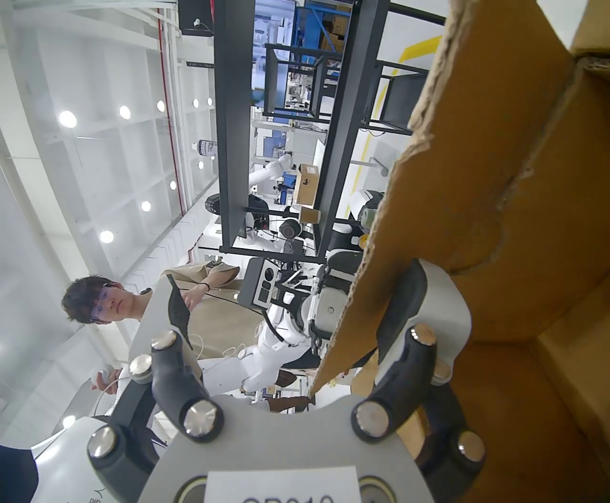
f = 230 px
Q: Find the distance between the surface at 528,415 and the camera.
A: 18.4 centimeters
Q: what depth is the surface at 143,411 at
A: 7.3 centimeters
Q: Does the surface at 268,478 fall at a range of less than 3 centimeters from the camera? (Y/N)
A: N
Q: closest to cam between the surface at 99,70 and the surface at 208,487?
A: the surface at 208,487
